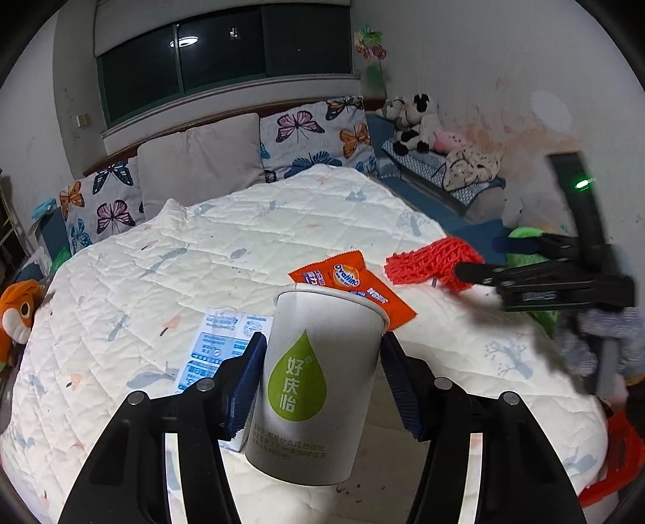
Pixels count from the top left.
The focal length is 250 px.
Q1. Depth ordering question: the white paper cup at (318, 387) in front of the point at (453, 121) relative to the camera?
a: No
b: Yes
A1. b

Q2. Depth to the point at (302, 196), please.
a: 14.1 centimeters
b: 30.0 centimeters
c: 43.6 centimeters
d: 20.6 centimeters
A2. c

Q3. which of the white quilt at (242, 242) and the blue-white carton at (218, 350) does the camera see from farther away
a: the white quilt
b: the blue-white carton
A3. a

